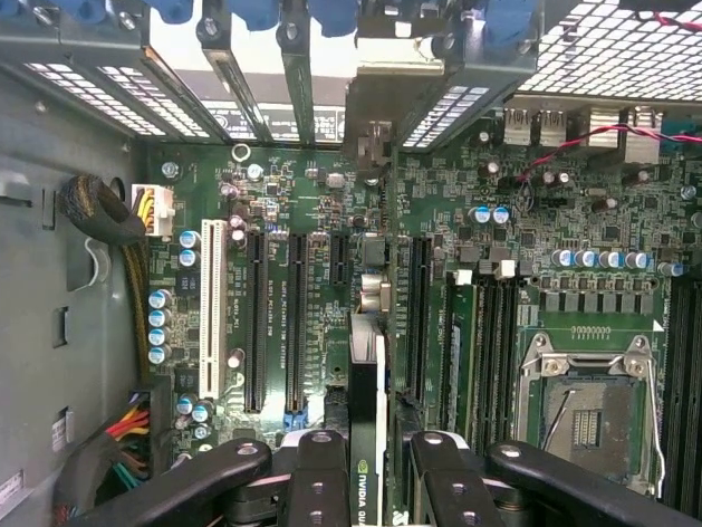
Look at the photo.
distance from camera to the point at <518, 334>: 9 inches.
sensor-to-point at <439, 60> distance: 5 inches.
the point at <92, 400> range from camera: 7 inches.
the point at <279, 381> z distance from camera: 9 inches.
sensor-to-point at <78, 373> distance: 7 inches.
estimated depth of the point at <477, 509>: 3 inches.
point-to-point distance the point at <279, 381>–the point at <477, 509>: 6 inches.
the point at <114, 173> distance from lens: 8 inches.
